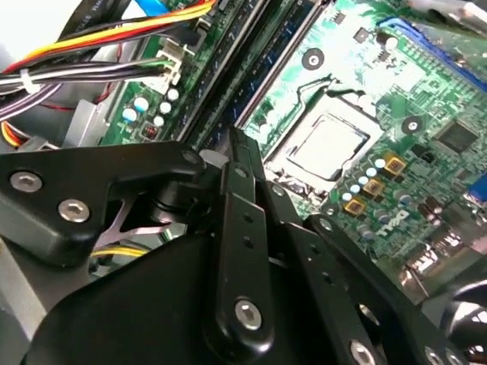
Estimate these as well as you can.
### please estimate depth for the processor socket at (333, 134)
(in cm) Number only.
19.8

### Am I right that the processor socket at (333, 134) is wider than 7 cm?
no

